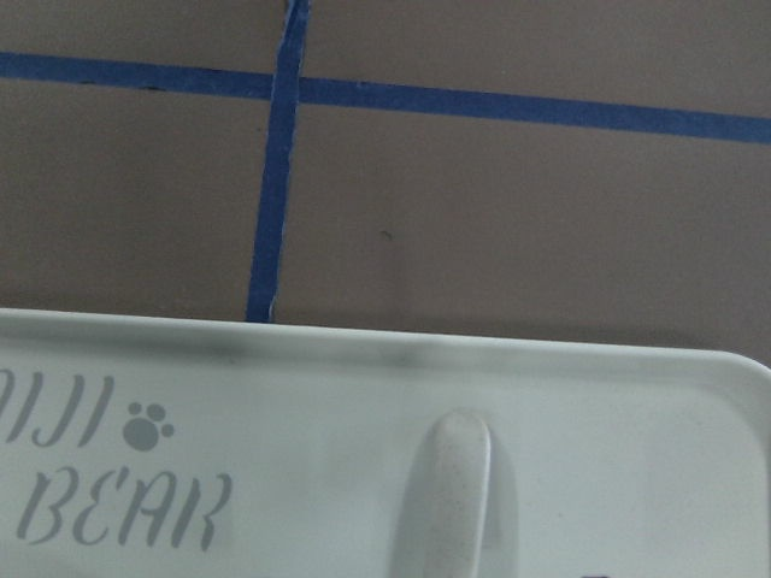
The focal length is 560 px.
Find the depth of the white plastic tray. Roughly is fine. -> roughly 180 mm
